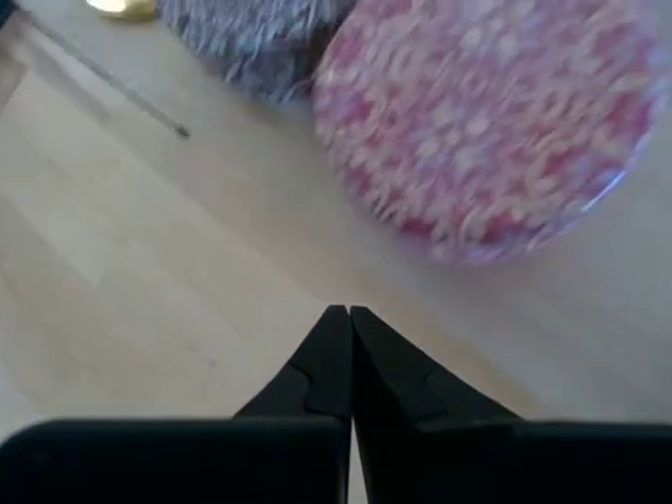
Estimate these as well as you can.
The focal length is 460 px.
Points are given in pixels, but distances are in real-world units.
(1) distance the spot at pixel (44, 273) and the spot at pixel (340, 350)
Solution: 33.3 cm
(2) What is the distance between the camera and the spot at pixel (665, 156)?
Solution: 24.5 cm
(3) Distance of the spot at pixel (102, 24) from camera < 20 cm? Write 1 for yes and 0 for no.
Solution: 0
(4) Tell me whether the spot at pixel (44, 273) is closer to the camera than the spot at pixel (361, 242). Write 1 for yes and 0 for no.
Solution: 0
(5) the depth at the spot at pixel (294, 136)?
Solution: 29.7 cm
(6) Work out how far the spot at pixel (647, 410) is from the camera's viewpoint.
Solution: 22.8 cm
